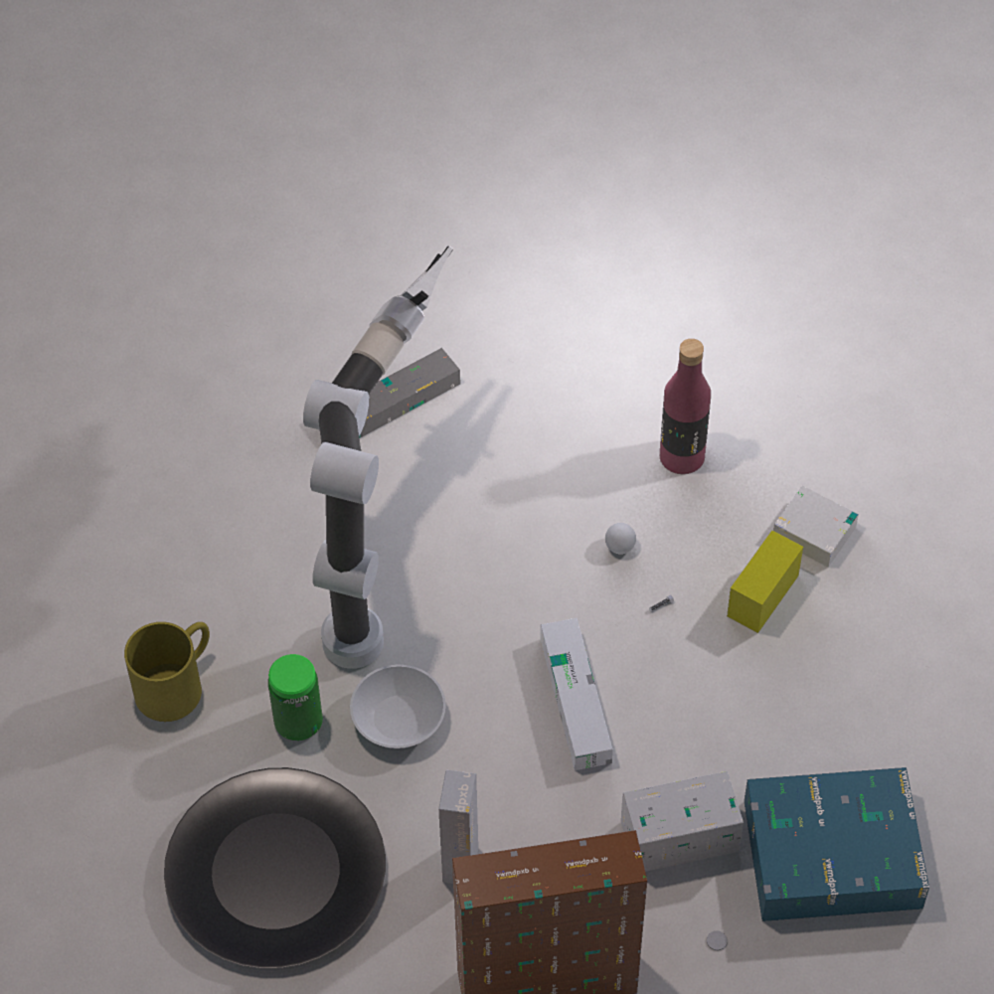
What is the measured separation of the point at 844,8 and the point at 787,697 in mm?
1184

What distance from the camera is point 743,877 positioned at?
3.086 metres

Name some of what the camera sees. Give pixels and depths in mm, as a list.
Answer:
- bottle (686,413): 3300 mm
- ball (620,538): 3313 mm

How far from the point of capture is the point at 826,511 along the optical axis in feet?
10.955

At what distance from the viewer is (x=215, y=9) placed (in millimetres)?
3892

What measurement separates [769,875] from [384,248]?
1.096m

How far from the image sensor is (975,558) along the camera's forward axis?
333.6 centimetres

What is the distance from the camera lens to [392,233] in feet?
11.962

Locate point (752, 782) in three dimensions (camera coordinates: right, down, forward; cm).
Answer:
(30.2, 33.7, 309.3)

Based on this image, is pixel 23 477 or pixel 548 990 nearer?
pixel 548 990

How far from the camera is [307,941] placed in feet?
9.943

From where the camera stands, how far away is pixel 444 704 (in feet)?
10.447

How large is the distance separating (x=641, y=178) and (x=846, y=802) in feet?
3.415

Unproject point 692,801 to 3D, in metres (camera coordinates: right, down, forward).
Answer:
(0.228, 0.355, 3.058)

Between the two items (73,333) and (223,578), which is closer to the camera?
(223,578)

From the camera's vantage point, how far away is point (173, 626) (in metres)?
3.174

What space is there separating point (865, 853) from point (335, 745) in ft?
2.136

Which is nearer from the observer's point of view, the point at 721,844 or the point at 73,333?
the point at 721,844
